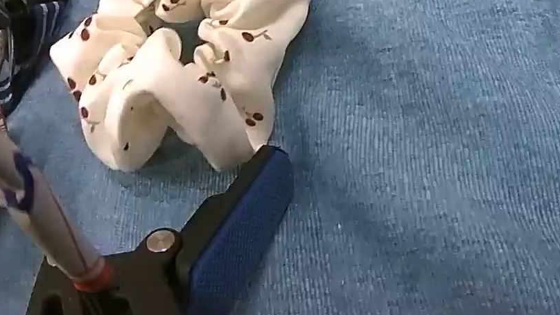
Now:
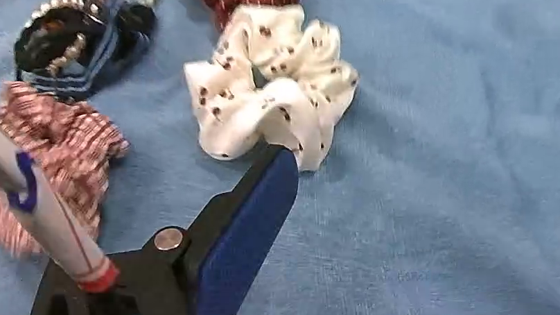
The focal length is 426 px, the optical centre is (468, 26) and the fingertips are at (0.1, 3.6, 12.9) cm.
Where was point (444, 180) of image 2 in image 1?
[469, 145]
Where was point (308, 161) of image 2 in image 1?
[226, 154]
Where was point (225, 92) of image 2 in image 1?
[94, 76]
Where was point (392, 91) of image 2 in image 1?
out of view
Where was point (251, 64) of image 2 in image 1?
[139, 8]
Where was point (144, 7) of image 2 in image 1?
out of view
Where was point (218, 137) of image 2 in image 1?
[100, 144]
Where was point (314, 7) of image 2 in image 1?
out of view
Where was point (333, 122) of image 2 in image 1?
[267, 72]
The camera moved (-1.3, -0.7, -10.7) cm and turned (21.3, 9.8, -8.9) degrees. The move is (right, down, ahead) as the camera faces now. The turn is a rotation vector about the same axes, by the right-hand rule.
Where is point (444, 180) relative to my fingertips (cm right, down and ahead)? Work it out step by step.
Same point in image 1: (469, 145)
Lens distortion: small
Corrected for the turn = (469, 145) rotated by (-21.3, -9.8, 8.9) degrees = (350, 342)
Disparity in y = 342 - 180 = 162 px
Pixels from centre = 342 - 26 = 316 px
Depth = (focal length × move down - pixels from centre × move ahead) / disparity = (426 × (-0.7) - 316 × (-10.7)) / 162 = (-298.2 - (-3381.2)) / 162 = 3083 / 162 = 19.0 cm
Right of the camera ≈ -1.1 cm
Down from the camera ≈ 7.2 cm
From the fingertips = (right, down, depth) - fingertips = (-1.1, 7.2, 19.0) - (0.1, 3.6, 12.9) = (-1.2, 3.6, 6.1) cm
Is that point where the fingertips would close? no
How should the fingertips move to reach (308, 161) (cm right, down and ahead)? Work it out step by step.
Same point in image 1: (226, 154)
Lens distortion: large, but it mostly cancels out here
Corrected for the turn = (226, 154) rotated by (-21.3, -9.8, 8.9) degrees = (10, 331)
Disparity in x = 10 - 308 = -298 px
Pixels from centre = 10 - 468 = -458 px
Depth = (focal length × move right - pixels from centre × move ahead) / disparity = (426 × (-1.3) - (-458) × (-10.7)) / (-298) = (-553.8 - 4900.6) / (-298) = -5454.4 / (-298) = 18.3 cm
Right of the camera ≈ -7.5 cm
Down from the camera ≈ 6.3 cm
From the fingertips = (right, down, depth) - fingertips = (-7.5, 6.3, 18.3) - (0.1, 3.6, 12.9) = (-7.6, 2.7, 5.4) cm
Is that point where the fingertips would close? no
